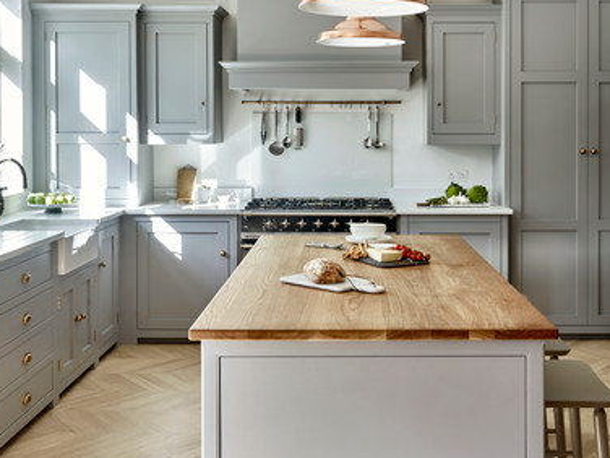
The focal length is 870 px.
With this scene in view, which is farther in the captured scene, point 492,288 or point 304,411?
point 492,288

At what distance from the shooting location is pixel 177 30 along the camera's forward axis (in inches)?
243

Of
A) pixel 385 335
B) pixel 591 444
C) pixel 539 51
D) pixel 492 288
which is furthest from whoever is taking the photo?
pixel 539 51

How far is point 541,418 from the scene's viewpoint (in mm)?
2202

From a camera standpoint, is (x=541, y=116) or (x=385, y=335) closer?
(x=385, y=335)

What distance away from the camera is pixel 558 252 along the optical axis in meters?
5.98

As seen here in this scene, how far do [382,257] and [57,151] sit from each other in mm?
3568

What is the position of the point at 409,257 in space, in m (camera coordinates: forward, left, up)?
(3.39, -0.41, -0.11)

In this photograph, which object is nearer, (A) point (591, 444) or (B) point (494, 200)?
(A) point (591, 444)

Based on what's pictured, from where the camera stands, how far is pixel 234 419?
7.35 feet

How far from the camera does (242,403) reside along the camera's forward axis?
7.35ft

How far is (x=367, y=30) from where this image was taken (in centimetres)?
343

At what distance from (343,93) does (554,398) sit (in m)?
4.34

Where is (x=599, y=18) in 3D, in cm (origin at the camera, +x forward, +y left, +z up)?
(590, -202, 144)

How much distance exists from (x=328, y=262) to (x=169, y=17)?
377cm

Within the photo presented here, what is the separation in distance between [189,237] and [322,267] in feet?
10.9

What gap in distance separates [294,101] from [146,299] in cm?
182

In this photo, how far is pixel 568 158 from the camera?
595cm

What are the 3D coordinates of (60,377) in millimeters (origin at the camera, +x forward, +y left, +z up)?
(4756, 1315, -805)

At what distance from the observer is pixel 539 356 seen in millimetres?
2180

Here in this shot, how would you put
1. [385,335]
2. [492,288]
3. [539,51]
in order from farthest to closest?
[539,51], [492,288], [385,335]

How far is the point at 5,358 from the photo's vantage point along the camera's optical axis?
13.0 feet

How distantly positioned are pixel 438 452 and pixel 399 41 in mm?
1845
